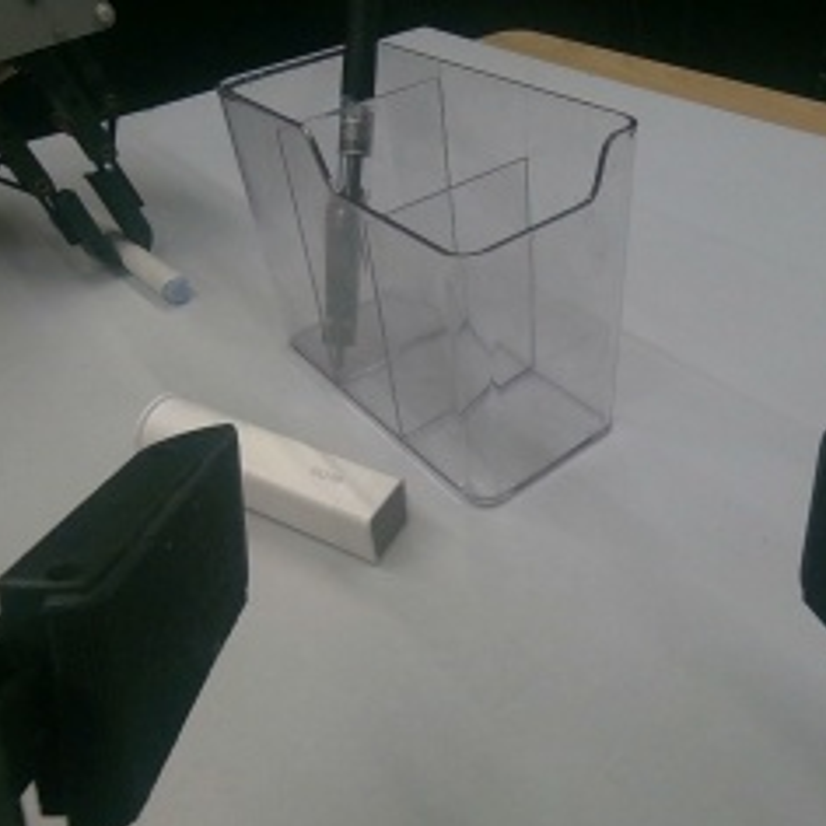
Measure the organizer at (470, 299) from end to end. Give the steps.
Actual span: about 12.5 cm
Edges: (403, 444), (432, 56)
Span in the image = sqrt((432 - 403)^2 + (444 - 56)^2) = 389 px
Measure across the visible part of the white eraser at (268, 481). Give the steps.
Actual span: about 2.5 cm
Edges: (257, 512), (286, 434)
Span in the image = sqrt((286 - 257)^2 + (512 - 434)^2) = 83 px
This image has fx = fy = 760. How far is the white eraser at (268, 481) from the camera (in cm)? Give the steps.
Distance = focal length * actual span / span in the image = 760 * 2.5 / 83 = 22.9 cm
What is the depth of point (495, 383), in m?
0.201
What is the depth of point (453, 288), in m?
0.179
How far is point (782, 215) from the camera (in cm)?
35.1
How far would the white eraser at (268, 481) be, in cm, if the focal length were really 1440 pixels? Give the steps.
Distance = focal length * actual span / span in the image = 1440 * 2.5 / 83 = 43.4 cm
